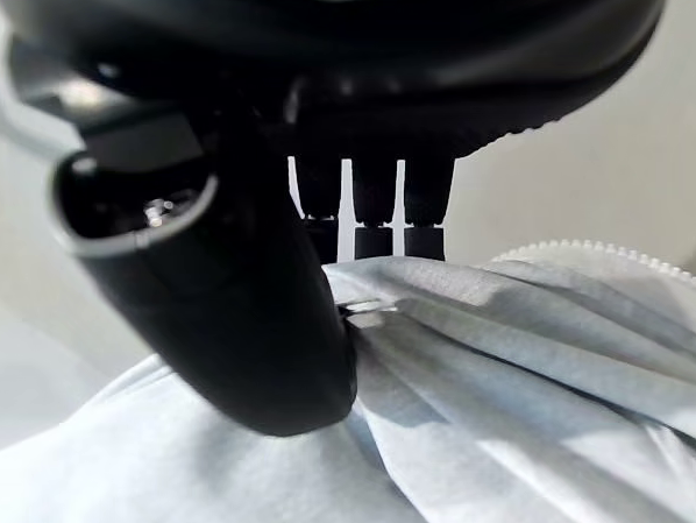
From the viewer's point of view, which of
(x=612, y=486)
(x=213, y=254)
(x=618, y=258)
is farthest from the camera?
(x=618, y=258)

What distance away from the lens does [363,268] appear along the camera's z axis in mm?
119

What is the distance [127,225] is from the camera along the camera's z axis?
0.055m

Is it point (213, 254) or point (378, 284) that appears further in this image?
point (378, 284)

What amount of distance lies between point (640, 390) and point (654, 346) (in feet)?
0.070

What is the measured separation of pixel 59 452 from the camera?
172 mm

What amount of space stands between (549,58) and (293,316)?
2.58 inches

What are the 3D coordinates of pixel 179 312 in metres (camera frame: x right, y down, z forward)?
(-0.028, 0.009, 0.059)

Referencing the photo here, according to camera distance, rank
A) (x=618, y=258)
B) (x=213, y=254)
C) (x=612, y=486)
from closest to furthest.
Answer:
(x=213, y=254), (x=612, y=486), (x=618, y=258)

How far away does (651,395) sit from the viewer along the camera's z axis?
4.17 inches

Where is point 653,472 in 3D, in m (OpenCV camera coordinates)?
(0.092, 0.064, 0.102)

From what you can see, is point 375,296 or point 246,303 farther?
point 375,296

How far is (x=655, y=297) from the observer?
126 millimetres

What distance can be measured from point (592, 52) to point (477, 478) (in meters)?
0.108

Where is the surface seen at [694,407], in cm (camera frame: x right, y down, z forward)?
(10.6, 4.5, 10.3)

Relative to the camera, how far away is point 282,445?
0.120 metres

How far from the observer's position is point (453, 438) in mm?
103

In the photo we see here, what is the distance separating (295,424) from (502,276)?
0.081m

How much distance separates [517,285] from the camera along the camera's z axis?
116mm

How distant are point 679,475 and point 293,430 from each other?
11.6 centimetres

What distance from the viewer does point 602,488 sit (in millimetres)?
99

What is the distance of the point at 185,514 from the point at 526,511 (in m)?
0.117

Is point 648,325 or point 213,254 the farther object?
point 648,325
